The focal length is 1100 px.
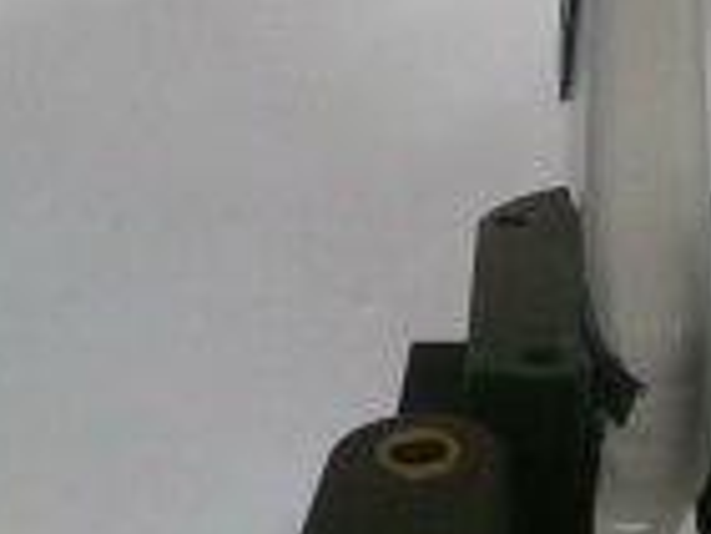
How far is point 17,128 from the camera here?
0.27 m

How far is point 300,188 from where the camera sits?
0.937ft

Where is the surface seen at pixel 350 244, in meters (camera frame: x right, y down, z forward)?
(0.000, -0.006, 0.284)

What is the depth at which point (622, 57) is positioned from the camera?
97 millimetres

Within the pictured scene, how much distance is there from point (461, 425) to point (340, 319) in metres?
0.20

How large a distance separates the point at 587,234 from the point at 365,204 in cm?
19.8

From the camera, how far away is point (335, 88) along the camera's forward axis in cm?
30.0

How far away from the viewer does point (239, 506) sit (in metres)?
0.25

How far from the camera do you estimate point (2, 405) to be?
0.25m

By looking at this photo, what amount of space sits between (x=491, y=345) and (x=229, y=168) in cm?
20.7

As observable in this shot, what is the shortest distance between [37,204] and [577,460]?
0.21 m

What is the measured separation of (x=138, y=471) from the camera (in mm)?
250

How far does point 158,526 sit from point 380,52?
0.14 meters

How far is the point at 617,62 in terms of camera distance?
97mm

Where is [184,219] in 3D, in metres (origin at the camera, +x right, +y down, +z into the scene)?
(-0.040, -0.012, 0.275)

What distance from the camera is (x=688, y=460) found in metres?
0.08

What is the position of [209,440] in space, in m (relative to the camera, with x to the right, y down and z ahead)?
(-0.032, 0.040, 0.257)
